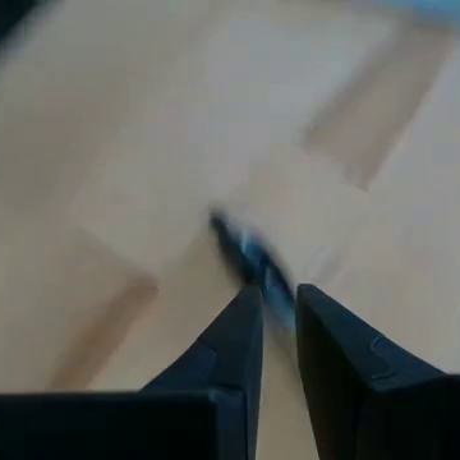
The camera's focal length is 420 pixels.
* **fingertips to the pen seen at x=248, y=256 along approach axis:** 3.0 cm.
